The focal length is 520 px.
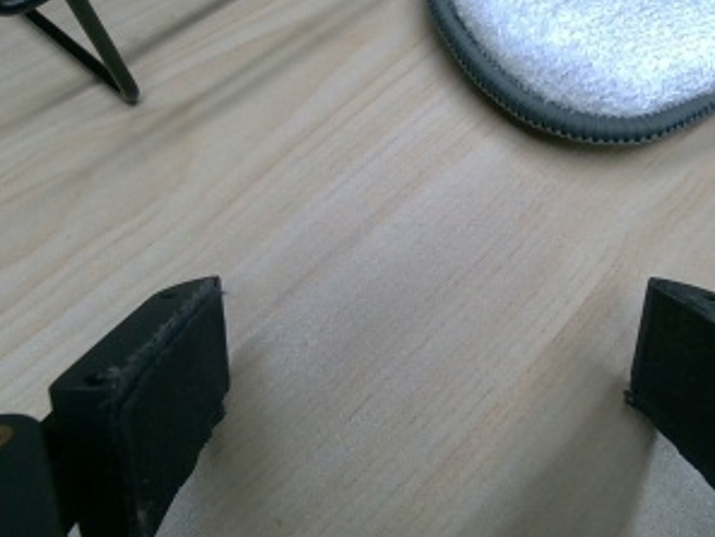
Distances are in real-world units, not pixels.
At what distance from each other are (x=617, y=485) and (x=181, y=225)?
106 mm

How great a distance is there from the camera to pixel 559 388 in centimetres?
10.1

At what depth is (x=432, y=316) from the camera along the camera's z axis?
0.359 ft

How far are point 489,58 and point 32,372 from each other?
12.7 cm

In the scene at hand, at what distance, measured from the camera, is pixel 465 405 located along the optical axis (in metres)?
0.100

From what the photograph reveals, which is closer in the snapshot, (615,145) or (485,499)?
(485,499)

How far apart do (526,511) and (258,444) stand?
0.165ft

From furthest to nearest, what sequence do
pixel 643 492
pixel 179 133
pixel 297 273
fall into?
pixel 179 133 → pixel 297 273 → pixel 643 492

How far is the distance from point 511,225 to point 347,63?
0.067m

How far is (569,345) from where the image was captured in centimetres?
10.5

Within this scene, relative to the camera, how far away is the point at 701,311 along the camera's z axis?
0.236 feet

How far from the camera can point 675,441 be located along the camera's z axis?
7.8 centimetres

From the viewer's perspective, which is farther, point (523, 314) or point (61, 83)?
point (61, 83)

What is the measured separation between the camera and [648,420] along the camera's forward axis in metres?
0.096

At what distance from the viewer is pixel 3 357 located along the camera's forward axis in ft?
0.358

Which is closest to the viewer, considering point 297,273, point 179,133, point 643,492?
point 643,492

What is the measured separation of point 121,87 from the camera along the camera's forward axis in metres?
0.136

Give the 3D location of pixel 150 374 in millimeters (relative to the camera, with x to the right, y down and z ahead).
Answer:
(-26, 13, 66)

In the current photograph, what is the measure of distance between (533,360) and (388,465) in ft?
0.117

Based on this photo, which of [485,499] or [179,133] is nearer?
[485,499]

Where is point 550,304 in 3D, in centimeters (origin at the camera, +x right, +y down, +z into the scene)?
(4.1, 0.8, 11.0)

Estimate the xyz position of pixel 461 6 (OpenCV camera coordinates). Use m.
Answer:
(0.028, -0.070, 0.138)
